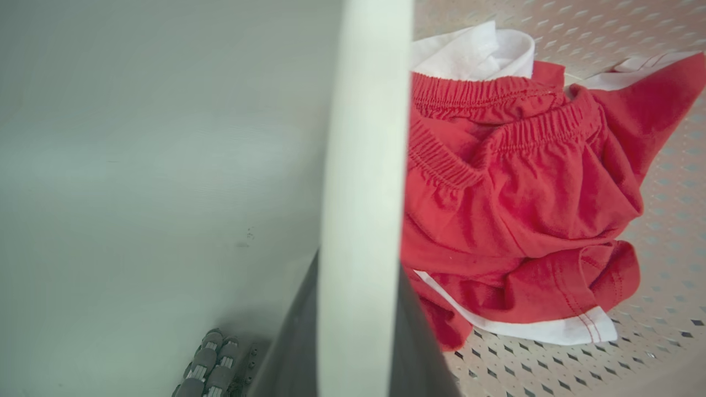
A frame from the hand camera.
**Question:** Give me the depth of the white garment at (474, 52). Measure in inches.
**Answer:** Roughly 6 in from the viewpoint.

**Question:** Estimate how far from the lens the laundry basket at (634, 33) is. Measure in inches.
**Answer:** The laundry basket at (634, 33) sits about 6 in away.

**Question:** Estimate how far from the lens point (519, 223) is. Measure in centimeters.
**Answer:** That's 16 cm.

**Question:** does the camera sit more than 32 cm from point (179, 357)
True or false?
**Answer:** false

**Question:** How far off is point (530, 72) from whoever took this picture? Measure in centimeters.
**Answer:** 16 cm, roughly.

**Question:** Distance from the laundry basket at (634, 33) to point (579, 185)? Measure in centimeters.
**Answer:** I get 10 cm.

